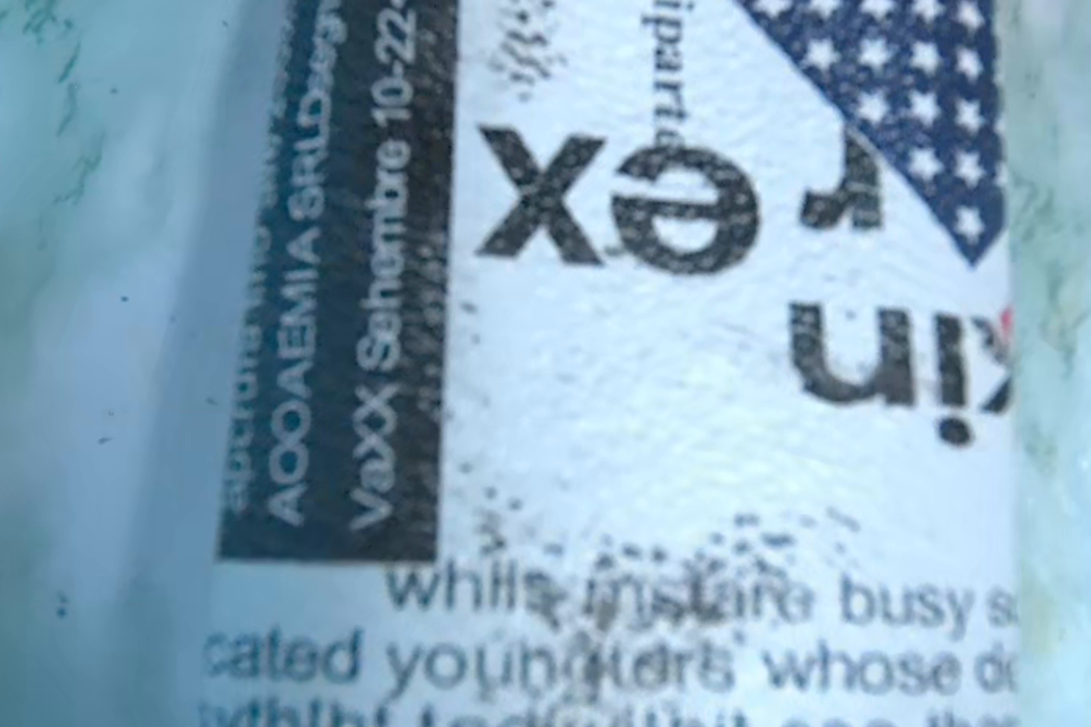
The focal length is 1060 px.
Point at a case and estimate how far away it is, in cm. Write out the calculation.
Pixel: (657, 265)
Endpoints: (225, 419), (1011, 429)
Size in the image = √((1011 - 225)² + (429 - 419)²) = 786 px
Real size ≈ 5.6 cm
Depth = focal length × real size / size in the image = 1060 × 5.6 / 786 = 7.6 cm
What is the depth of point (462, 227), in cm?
7.2
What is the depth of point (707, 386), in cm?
7.1
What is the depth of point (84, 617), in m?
0.129
